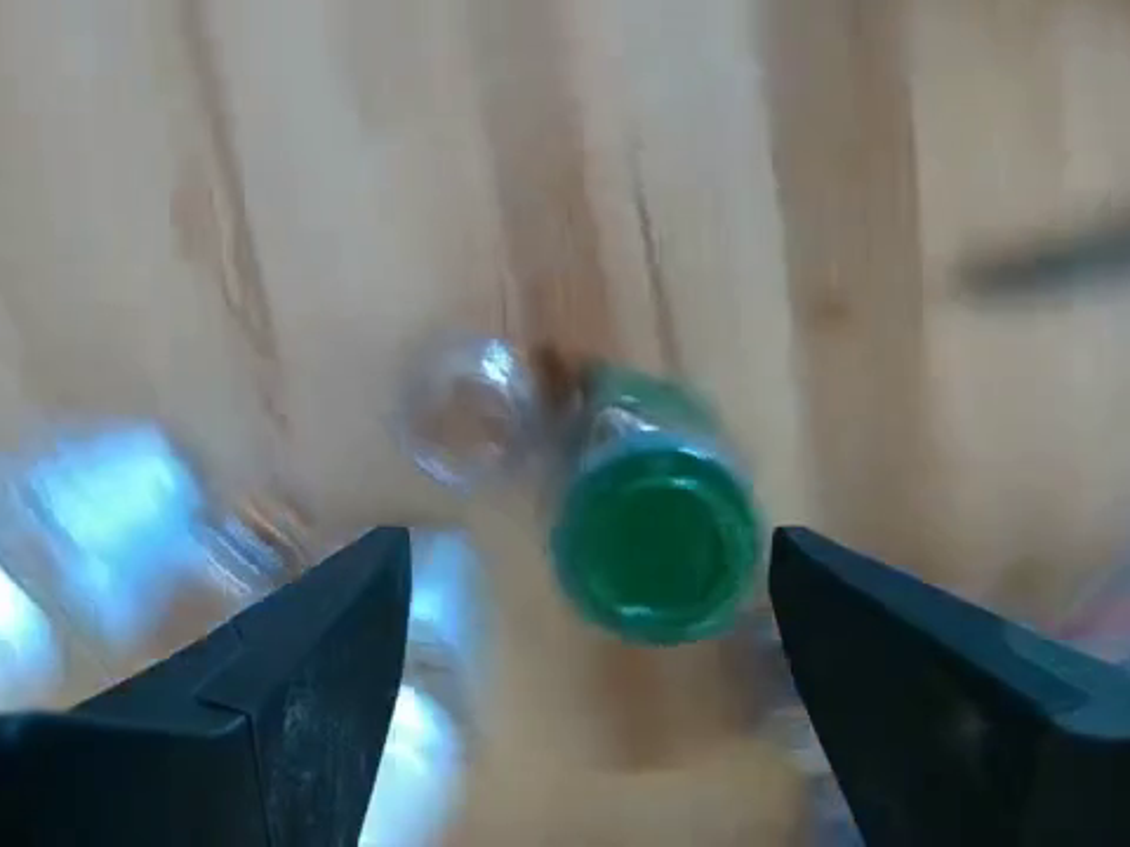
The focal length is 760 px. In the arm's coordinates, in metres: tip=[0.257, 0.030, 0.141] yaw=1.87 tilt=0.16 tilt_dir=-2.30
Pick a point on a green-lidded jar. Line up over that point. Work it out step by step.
Green-lidded jar: at (653, 539)
Where the gripper would land: (595, 469)
Gap right in the picture ≈ 0.012 m
Gap up in the picture ≈ -0.014 m
Picture right, in the arm's axes = (cos(yaw), sin(yaw)) = (cos(1.87), sin(1.87)) = (-0.295, 0.956)
Picture up, in the arm's axes = (-sin(yaw), cos(yaw)) = (-0.956, -0.295)
Move = gap right × picture right + gap up × picture up = 0.012 × (-0.295, 0.956) + (-0.014) × (-0.956, -0.295) = (0.010, 0.016) m
New position = tip + move = (0.257, 0.030) + (0.010, 0.016) = (0.267, 0.046) m
Length of the move = √(0.010² + 0.016²) = 0.019 m
Lined up before moving (within 0.02 m)? 0.019 < 0.02, so yes
